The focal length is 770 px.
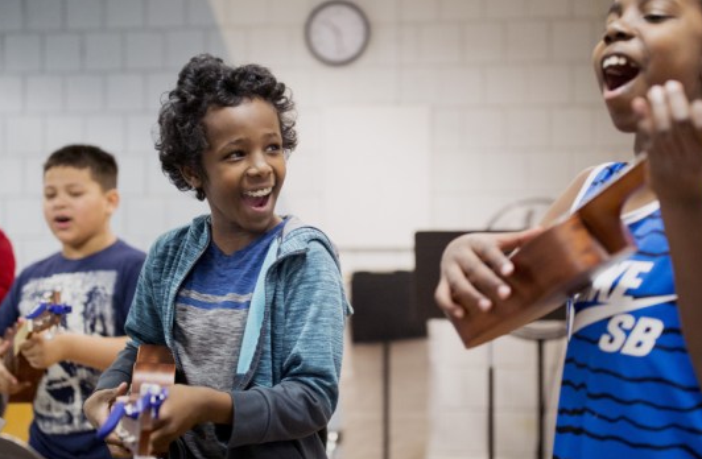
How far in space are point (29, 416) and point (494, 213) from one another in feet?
8.06

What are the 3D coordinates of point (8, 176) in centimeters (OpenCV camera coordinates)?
(-194, -30, 441)

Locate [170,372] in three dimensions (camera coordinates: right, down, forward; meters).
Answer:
(-0.27, 0.22, 1.16)

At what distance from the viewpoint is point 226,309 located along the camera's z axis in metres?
1.22

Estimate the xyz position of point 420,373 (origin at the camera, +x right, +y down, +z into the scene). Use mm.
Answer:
(374, 779, 4143)

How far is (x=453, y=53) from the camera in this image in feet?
13.6

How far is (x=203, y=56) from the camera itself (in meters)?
1.35

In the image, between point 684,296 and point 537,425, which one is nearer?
point 684,296

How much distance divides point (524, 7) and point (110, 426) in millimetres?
3715

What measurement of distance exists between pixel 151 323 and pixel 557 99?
10.7 feet

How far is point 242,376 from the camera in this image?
1.15 meters

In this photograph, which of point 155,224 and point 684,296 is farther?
point 155,224

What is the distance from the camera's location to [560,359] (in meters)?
4.07

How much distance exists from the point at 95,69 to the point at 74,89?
0.16m

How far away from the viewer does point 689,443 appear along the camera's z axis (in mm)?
816

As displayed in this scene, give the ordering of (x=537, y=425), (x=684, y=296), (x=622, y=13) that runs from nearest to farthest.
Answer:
(x=684, y=296)
(x=622, y=13)
(x=537, y=425)

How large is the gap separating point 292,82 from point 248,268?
3.11 metres

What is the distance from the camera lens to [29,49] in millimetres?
4393

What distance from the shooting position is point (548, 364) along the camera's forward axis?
13.4 feet

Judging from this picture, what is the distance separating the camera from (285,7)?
4.24 meters

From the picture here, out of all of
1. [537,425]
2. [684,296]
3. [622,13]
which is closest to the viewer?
[684,296]

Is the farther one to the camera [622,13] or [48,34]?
[48,34]

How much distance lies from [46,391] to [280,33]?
103 inches
